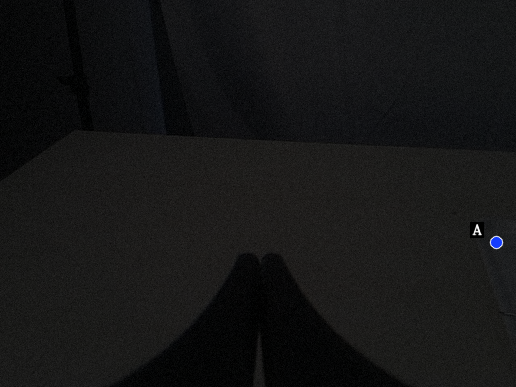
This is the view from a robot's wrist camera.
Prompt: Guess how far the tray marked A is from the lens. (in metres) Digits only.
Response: 0.447

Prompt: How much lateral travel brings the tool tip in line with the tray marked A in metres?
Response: right: 0.265

